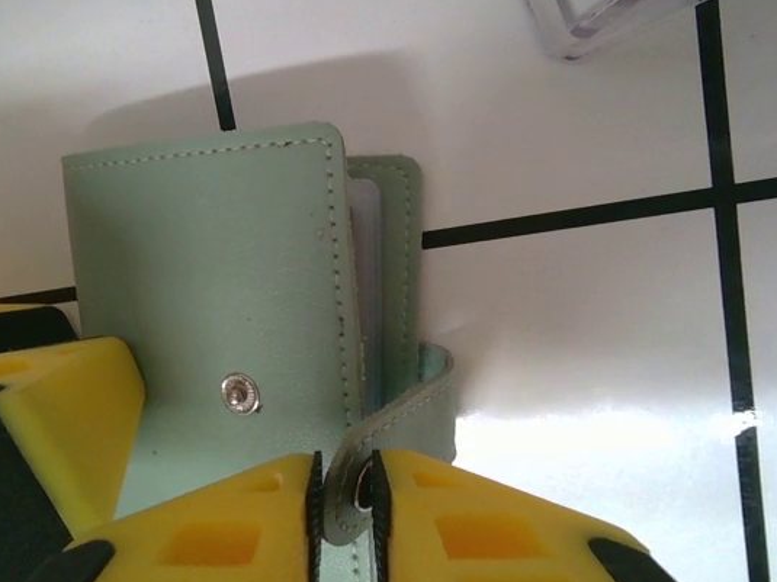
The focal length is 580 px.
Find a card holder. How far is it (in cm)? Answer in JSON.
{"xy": [211, 243], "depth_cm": 11.4}
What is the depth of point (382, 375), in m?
0.128
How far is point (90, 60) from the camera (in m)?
0.139
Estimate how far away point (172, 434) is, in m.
0.126
